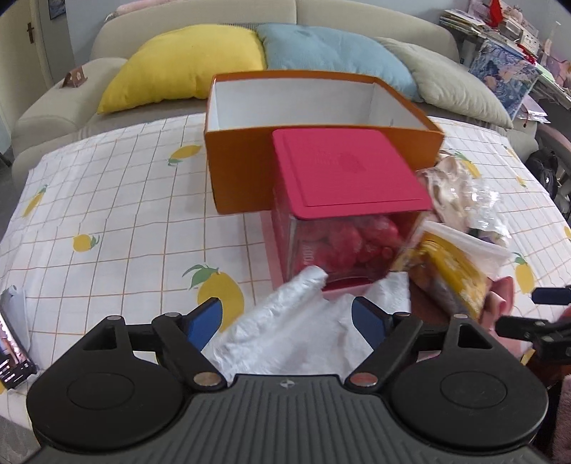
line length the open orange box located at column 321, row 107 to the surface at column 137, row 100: 16.5in
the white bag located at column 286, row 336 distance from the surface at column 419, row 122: 12.9in
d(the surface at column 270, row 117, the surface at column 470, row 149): 18.4in
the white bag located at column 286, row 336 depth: 8.8in
